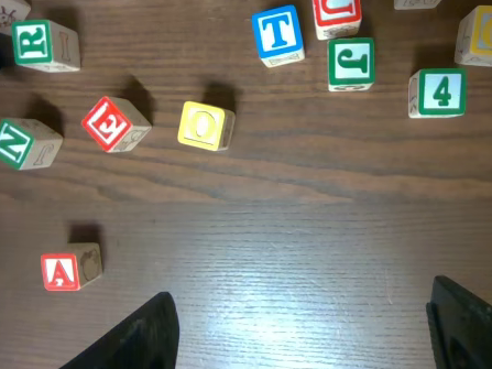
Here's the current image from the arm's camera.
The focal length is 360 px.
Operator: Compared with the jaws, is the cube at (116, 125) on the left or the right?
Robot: Left
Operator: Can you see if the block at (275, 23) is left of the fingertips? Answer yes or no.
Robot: Yes
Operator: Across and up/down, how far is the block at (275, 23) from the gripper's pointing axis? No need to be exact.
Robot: 0.01 m left, then 0.07 m up
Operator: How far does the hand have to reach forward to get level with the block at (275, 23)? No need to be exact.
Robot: 0.19 m
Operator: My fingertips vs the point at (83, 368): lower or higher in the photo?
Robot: Higher
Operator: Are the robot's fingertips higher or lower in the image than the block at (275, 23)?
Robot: Lower
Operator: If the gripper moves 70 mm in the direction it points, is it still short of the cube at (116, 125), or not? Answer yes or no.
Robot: Yes
